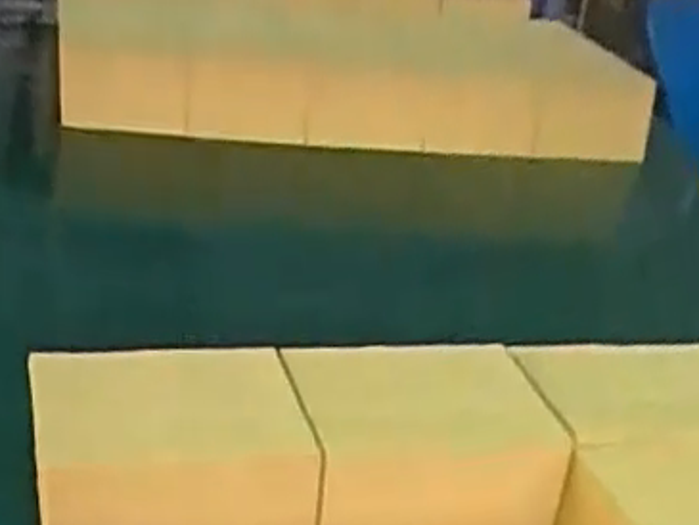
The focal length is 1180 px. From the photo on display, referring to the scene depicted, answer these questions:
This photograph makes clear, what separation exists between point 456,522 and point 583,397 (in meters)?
0.12

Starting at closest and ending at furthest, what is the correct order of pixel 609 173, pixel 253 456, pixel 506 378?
pixel 253 456 → pixel 506 378 → pixel 609 173

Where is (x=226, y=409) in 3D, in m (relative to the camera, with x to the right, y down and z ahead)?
(-0.073, 0.087, 0.700)

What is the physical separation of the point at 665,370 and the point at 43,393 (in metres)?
0.42

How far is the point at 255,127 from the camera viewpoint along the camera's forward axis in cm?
172.1

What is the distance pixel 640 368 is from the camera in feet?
2.72

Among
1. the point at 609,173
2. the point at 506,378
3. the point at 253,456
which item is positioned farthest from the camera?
the point at 609,173

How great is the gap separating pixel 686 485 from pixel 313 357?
0.797 ft

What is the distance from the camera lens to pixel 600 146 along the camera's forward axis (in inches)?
78.02

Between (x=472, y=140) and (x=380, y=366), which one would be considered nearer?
(x=380, y=366)

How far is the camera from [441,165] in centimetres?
161.8

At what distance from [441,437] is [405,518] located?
5.6 cm

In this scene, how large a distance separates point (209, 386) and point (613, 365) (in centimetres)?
29.2

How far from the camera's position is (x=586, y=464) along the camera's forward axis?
72.8cm

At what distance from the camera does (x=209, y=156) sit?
1496mm

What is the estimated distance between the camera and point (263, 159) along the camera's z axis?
154.3 cm

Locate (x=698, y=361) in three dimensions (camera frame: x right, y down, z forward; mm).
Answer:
(244, 70, 849)

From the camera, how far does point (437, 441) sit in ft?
2.37

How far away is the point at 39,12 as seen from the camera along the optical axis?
1.64 metres

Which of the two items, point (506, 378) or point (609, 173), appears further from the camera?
point (609, 173)

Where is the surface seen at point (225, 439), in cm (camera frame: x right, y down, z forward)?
(-7.2, 10.3, 68.0)

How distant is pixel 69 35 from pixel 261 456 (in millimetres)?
1569
